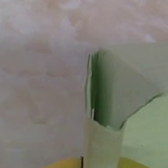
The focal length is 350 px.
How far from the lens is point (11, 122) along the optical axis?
0.252 metres

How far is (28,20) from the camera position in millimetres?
312

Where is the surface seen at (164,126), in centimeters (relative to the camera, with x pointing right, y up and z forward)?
(2.3, -1.2, 9.9)

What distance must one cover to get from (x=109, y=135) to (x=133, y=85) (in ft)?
0.034

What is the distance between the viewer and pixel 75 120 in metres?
0.265

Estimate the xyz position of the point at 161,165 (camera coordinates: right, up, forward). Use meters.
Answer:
(0.023, -0.024, 0.106)

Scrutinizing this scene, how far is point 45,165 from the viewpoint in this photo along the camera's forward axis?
9.43 inches

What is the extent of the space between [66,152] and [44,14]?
0.137 meters

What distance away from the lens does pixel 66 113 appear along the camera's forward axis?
0.266 metres

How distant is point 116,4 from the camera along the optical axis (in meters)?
0.355

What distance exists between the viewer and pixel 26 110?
0.260 meters

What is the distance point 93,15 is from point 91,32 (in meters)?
0.024

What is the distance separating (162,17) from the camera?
14.25 inches

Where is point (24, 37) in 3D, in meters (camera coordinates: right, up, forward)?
(-0.051, 0.041, 0.300)

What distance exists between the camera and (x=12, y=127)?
249mm

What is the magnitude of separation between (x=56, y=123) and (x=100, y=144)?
203mm
